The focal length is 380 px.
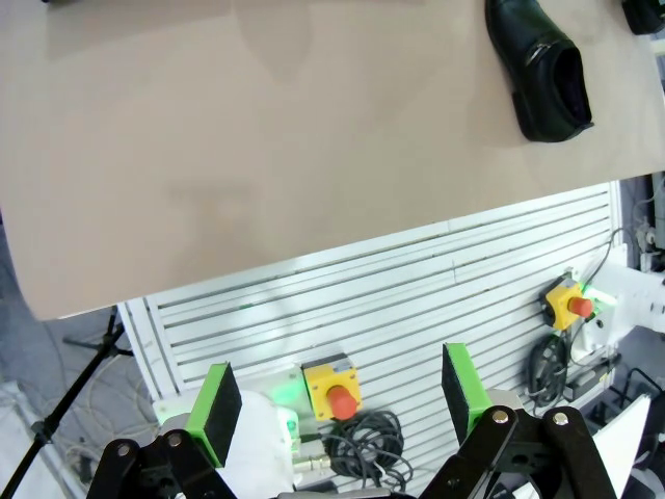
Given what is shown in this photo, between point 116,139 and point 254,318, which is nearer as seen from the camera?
point 116,139

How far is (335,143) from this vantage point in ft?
1.30

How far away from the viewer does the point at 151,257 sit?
1.181ft

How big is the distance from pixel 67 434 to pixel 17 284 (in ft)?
2.09

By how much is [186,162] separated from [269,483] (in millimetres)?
361

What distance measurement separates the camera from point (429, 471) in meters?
0.69

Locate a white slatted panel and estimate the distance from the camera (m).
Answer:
[416, 301], 0.611 m

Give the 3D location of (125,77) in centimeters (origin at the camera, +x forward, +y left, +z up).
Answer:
(32.1, 22.0, 18.5)

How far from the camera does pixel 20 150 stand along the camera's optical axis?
296 mm

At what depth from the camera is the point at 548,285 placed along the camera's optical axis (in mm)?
695

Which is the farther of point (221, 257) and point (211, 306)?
point (211, 306)

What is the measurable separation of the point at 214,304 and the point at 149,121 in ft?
0.91

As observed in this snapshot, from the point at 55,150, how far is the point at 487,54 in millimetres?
539

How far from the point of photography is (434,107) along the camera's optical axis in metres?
0.42

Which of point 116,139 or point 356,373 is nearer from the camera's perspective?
point 116,139

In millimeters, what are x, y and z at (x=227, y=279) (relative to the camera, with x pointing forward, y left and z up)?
(522, 155, -34)

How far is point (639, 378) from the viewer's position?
213.2cm

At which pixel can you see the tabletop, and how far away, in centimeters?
[261,125], 37.1 centimeters

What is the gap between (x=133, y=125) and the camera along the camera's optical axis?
0.33 metres
